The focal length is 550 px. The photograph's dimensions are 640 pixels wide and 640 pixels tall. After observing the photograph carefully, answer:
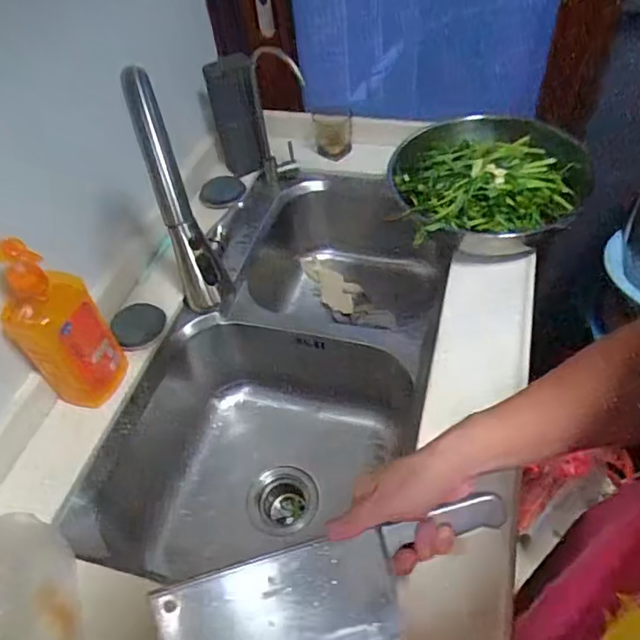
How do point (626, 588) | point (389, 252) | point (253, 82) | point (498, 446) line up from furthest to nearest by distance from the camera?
point (389, 252)
point (253, 82)
point (498, 446)
point (626, 588)

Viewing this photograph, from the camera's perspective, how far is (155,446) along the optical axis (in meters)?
0.900

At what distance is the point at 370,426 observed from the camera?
2.945ft

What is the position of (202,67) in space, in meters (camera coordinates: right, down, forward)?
(-0.211, -0.454, 0.995)

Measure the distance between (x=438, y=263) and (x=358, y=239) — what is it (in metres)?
0.165

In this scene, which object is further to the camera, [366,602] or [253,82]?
[253,82]

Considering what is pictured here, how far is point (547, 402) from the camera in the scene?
1.465 ft

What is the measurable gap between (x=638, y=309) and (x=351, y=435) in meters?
0.501

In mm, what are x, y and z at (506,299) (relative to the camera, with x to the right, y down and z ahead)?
(268, -29, 794)

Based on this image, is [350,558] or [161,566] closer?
[350,558]

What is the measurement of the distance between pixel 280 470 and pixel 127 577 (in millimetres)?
324

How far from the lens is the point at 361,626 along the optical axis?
1.606 ft

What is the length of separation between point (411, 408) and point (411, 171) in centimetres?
38.3

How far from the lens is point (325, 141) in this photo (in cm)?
110.6

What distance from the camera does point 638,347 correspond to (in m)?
0.413

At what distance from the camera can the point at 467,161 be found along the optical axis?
0.873m

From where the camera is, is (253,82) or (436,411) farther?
(253,82)

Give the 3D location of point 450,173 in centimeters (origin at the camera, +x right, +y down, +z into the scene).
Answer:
(20.0, -22.6, 85.1)

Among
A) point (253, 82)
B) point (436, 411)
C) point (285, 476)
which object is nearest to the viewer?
point (436, 411)

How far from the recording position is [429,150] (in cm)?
89.1

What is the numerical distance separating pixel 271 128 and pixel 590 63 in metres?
0.598

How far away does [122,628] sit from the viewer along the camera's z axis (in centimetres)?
56.4

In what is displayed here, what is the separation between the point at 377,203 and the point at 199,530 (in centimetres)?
65.3
